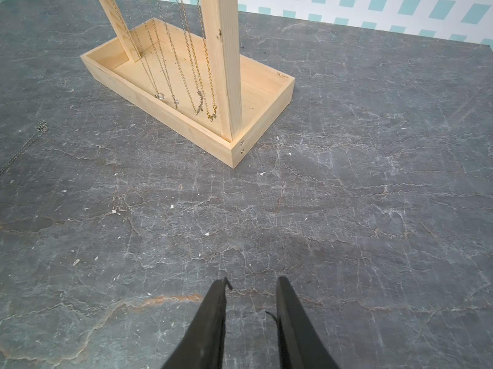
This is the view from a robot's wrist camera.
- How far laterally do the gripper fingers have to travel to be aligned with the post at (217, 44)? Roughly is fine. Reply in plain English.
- Roughly 3 cm to the left.
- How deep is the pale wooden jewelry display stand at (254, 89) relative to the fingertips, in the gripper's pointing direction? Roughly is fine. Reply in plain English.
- Something like 31 cm.
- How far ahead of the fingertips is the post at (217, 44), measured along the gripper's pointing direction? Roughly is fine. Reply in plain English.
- About 13 cm.
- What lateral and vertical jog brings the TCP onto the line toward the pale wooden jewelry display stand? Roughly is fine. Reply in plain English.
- You'd go 0 cm to the right and 6 cm up.
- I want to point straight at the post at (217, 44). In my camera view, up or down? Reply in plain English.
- Up.
